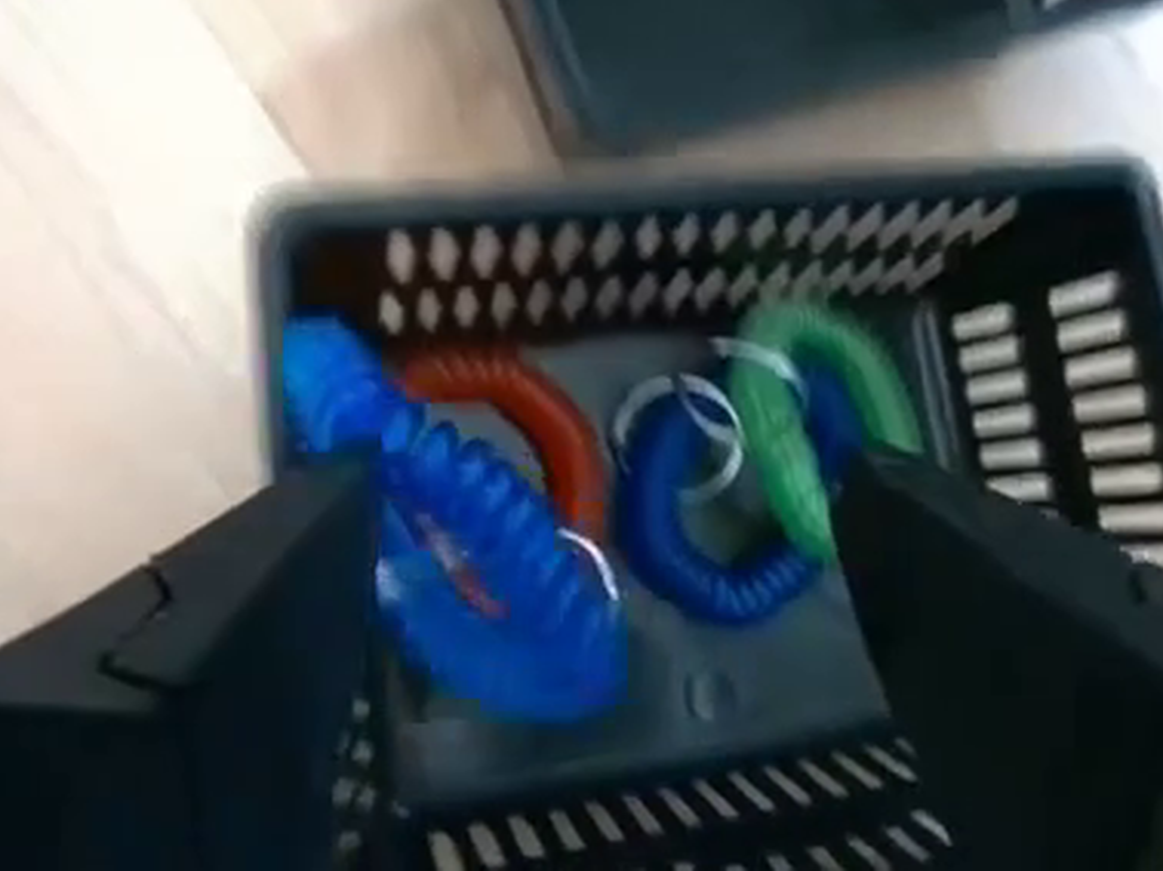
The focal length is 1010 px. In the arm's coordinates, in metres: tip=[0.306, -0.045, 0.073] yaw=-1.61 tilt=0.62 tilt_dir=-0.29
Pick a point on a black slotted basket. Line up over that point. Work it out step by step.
Black slotted basket: at (1004, 260)
Where the gripper would land: (500, 515)
Error right in the picture ~ 0.095 m
Error up in the picture ~ 0.049 m
Picture right, in the arm's axes = (cos(yaw), sin(yaw)) = (cos(-1.61), sin(-1.61)) = (-0.039, -0.999)
Picture up, in the arm's axes = (-sin(yaw), cos(yaw)) = (0.999, -0.039)
Move = error right * picture right + error up * picture up = 0.095 * (-0.039, -0.999) + 0.049 * (0.999, -0.039) = (0.045, -0.097) m
Goal = tip + move = (0.306, -0.045) + (0.045, -0.097) = (0.351, -0.142) m
Length of the move = sqrt(0.045**2 + (-0.097)**2) = 0.107 m
Lined up already (within 0.02 m)? 0.107 >= 0.02, so no
